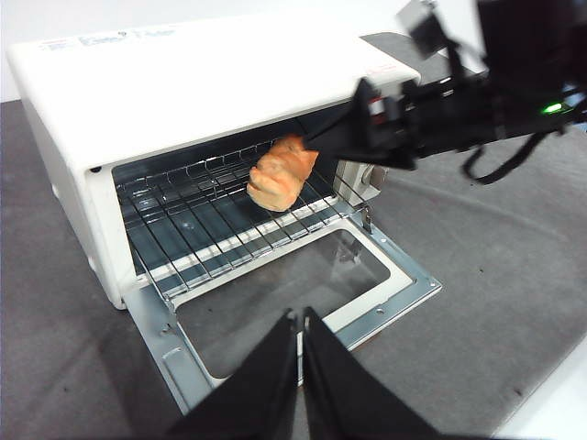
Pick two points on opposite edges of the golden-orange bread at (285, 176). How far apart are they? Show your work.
True span ≈ 5.4 cm
Opposite edges: (263, 156), (300, 190)
Span in pixels = √((300 − 263)² + (190 − 156)²) = 50 px
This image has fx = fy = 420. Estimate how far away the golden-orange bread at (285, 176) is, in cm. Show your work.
Depth = focal length × true span / span in pixels = 420 × 5.4 / 50 = 45.4 cm
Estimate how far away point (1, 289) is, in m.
0.423
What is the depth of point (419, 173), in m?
0.659
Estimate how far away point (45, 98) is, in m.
0.323
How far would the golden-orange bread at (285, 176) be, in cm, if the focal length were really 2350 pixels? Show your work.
Depth = focal length × true span / span in pixels = 2350 × 5.4 / 50 = 253.8 cm
